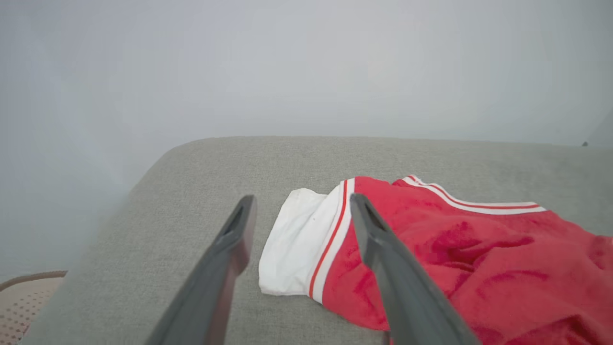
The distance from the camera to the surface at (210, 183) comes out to 32.4 cm.
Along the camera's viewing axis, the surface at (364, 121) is 55.3 cm out.
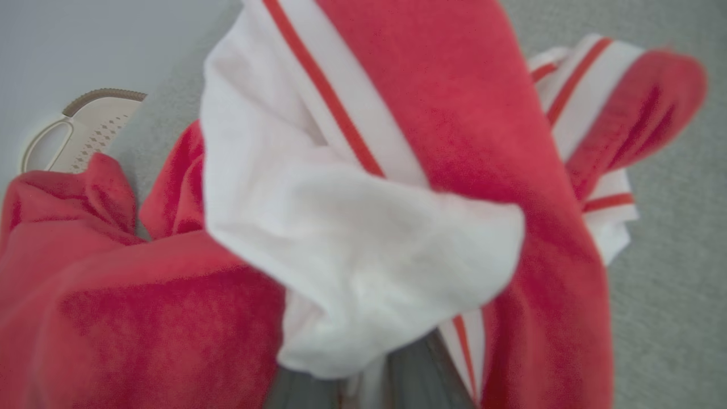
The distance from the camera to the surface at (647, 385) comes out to 8.4 cm.
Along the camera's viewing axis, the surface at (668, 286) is 9.1 cm out.
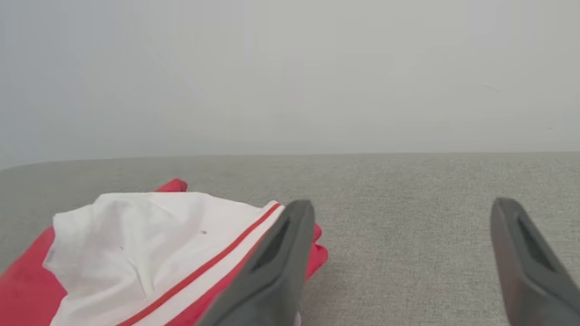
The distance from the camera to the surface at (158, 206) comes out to 28.7 cm.
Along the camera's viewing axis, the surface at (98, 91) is 78.0 cm out.
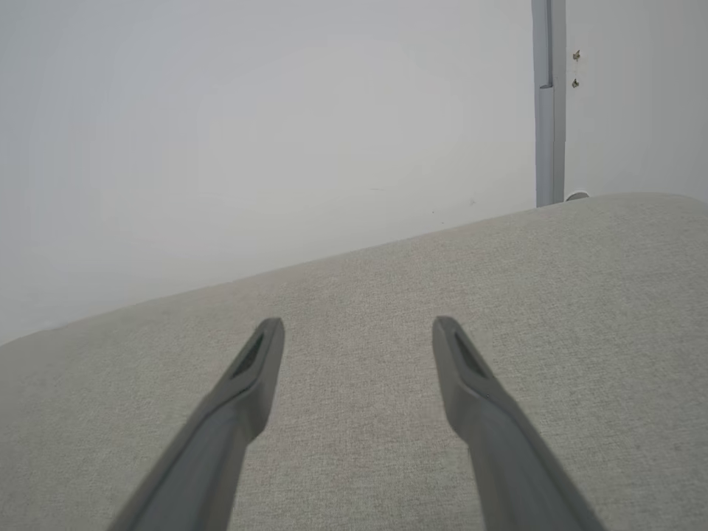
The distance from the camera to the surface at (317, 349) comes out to 32.2 cm.
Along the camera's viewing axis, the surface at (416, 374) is 27.3 cm out.
